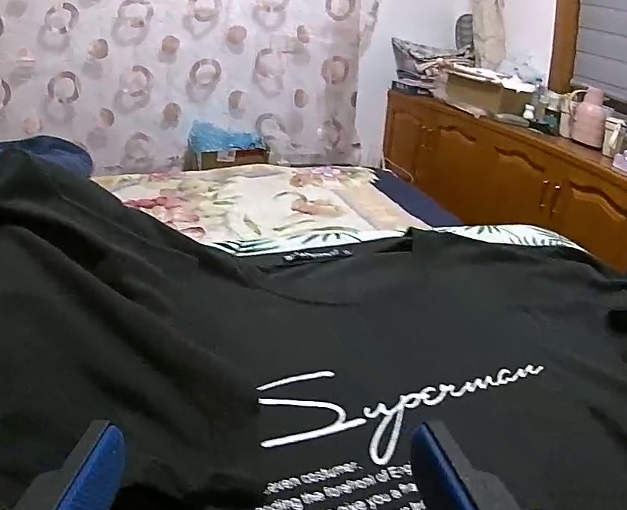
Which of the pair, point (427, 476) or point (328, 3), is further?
point (328, 3)

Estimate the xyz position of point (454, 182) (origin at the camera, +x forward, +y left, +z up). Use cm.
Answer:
(196.7, -61.9, 32.7)

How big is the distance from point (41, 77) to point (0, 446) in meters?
1.98

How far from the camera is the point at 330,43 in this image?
6.794 ft

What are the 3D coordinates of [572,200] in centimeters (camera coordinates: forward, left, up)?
(141.0, -88.6, 20.9)

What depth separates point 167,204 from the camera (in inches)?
46.71

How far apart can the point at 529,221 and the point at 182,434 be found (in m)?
1.67

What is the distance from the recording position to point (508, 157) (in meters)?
1.66

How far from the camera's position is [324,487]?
0.619 ft

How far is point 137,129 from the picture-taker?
1.89 meters

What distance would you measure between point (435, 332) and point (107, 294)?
0.21 m

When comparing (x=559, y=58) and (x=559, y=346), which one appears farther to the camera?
(x=559, y=58)

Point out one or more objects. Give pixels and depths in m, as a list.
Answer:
- white printed text (376, 408): 0.238 m
- black t-shirt (354, 378): 0.257 m
- patterned curtain (128, 25): 1.689 m

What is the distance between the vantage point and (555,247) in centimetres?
43.4

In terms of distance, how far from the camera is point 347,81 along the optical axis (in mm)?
2185

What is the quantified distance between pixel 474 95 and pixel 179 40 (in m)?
1.26

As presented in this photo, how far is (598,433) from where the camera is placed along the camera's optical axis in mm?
229
